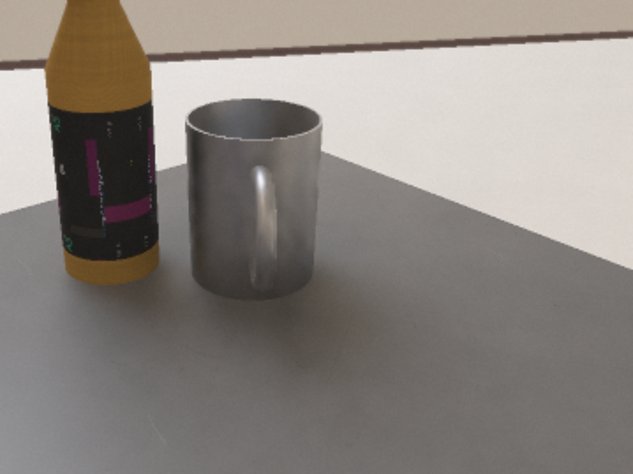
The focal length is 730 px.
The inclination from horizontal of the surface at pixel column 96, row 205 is 90°.
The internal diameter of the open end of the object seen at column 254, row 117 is 0.069 m.
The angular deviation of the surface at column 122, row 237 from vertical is 0°.
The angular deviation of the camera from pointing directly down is 63°.
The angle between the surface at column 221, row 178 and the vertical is 1°.
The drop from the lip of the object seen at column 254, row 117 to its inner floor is 0.088 m.
